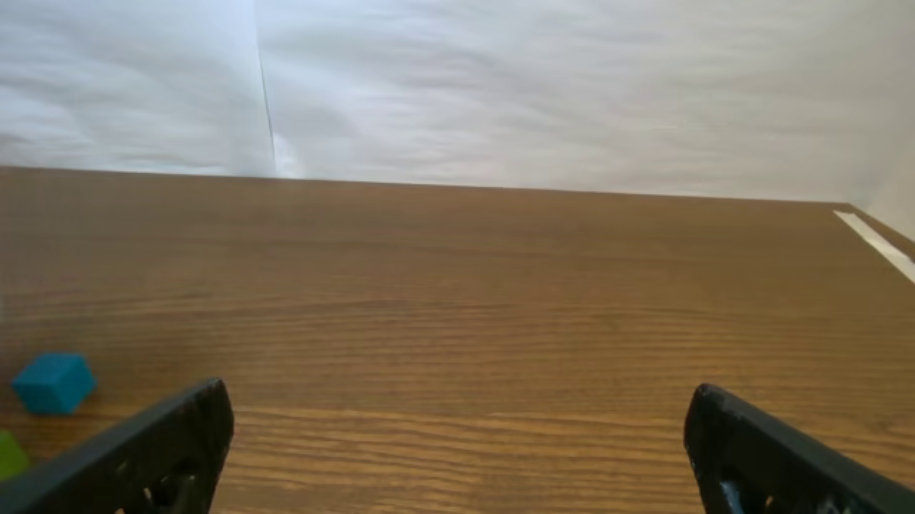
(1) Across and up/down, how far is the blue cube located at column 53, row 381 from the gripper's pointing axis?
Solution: You'd move 25.3 centimetres left and 12.9 centimetres down.
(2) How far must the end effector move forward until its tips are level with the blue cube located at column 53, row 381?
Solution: Still 14.1 centimetres.
